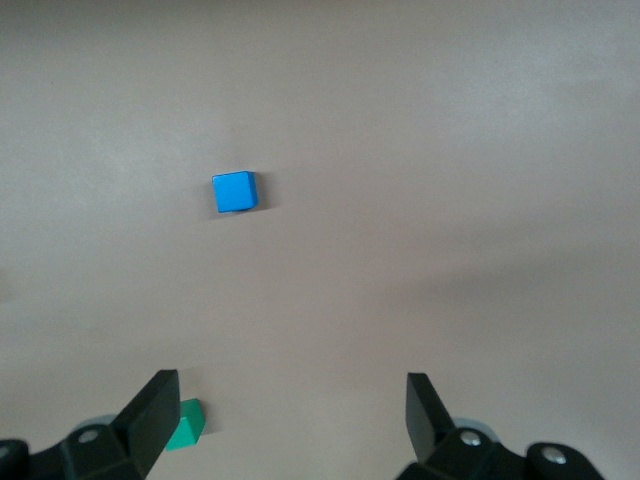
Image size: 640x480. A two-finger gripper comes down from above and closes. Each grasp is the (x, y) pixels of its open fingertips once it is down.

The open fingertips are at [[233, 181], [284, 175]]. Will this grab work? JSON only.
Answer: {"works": false, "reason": "finger_hits_object"}

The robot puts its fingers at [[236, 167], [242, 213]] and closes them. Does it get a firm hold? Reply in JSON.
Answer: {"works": true}

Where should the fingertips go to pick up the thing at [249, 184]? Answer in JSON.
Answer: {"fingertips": [[213, 195], [263, 186]]}

